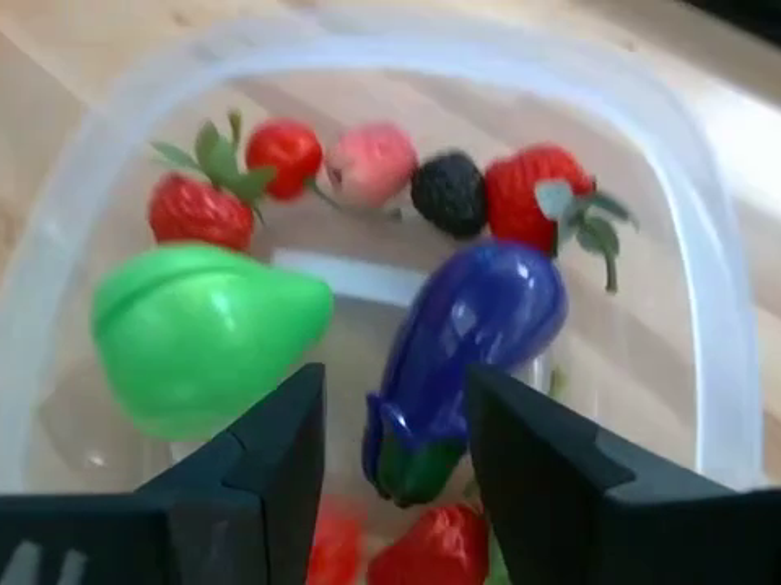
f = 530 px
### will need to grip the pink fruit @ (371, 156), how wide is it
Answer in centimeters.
3 cm.

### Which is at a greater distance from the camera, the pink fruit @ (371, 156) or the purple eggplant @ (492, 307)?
The pink fruit.

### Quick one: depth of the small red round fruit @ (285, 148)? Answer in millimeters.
166 mm.

